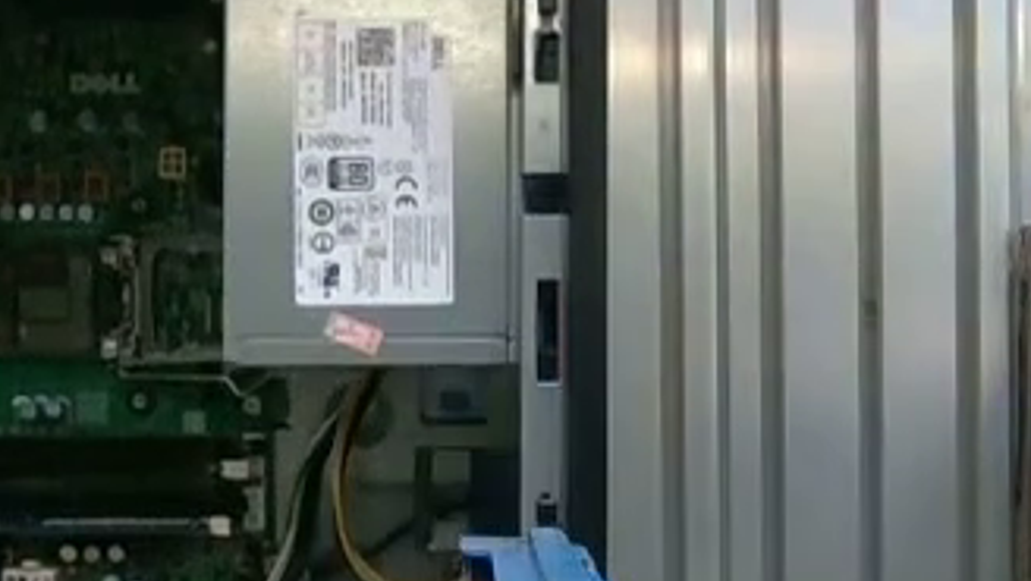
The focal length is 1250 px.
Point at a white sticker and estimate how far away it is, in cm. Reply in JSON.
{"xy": [372, 136], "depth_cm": 33.5}
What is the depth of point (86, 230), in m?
0.473
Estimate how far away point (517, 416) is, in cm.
33.1
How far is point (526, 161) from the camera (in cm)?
32.7
